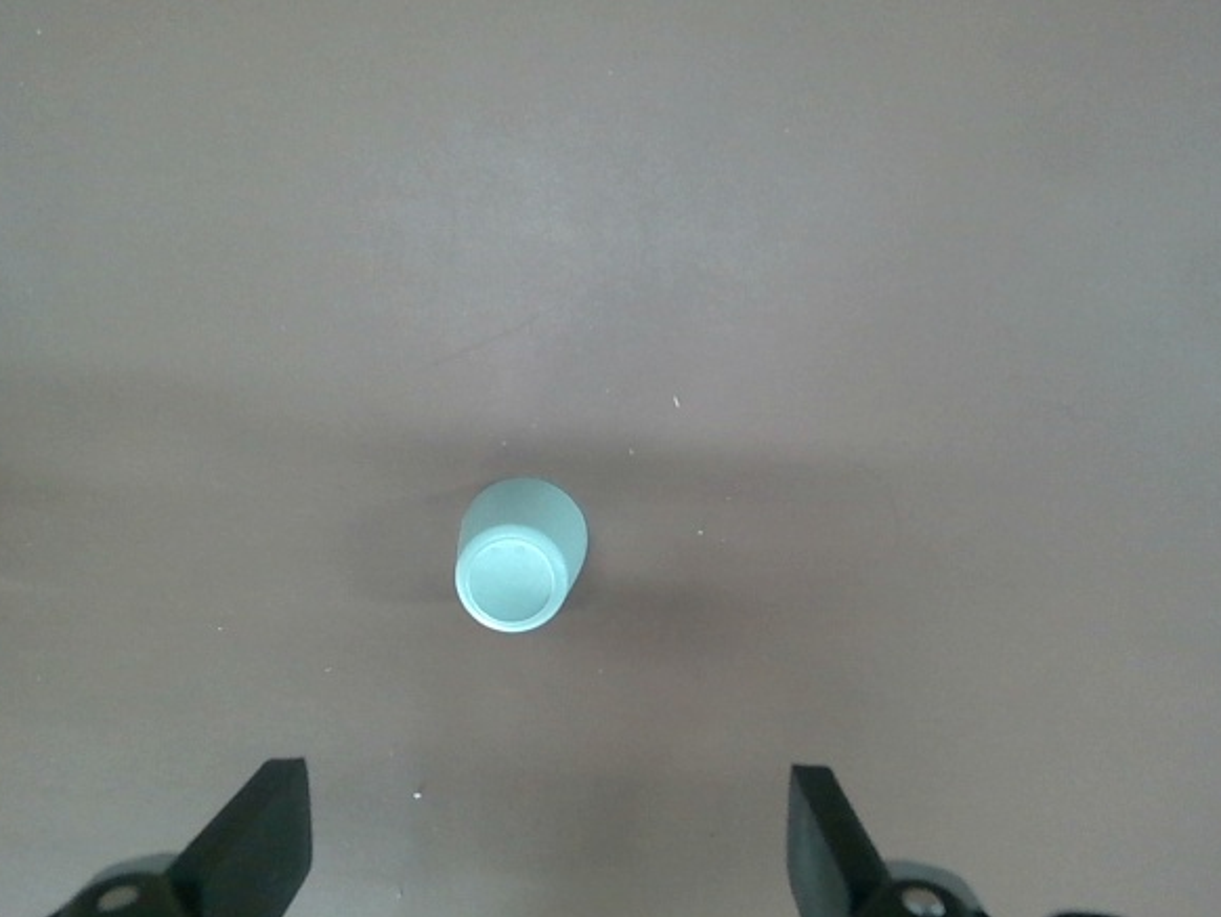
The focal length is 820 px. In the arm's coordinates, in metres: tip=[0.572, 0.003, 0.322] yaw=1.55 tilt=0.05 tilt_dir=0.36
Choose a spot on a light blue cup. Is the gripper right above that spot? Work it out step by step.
Light blue cup: at (525, 531)
Where the gripper would land: (578, 501)
Gap right in the picture ≈ -0.025 m
Gap up in the picture ≈ -0.002 m
Picture right, in the arm's axes = (cos(yaw), sin(yaw)) = (cos(1.55), sin(1.55)) = (0.021, 1.000)
Picture up, in the arm's axes = (-sin(yaw), cos(yaw)) = (-1.000, 0.021)
Move = gap right × picture right + gap up × picture up = -0.025 × (0.021, 1.000) + (-0.002) × (-1.000, 0.021) = (0.001, -0.025) m
Target = tip + move = (0.572, 0.003) + (0.001, -0.025) = (0.573, -0.022) m
Distance to move = √(0.001² + (-0.025)²) = 0.025 m
Lined up (within 0.02 m)? 0.025 ≥ 0.02, so no
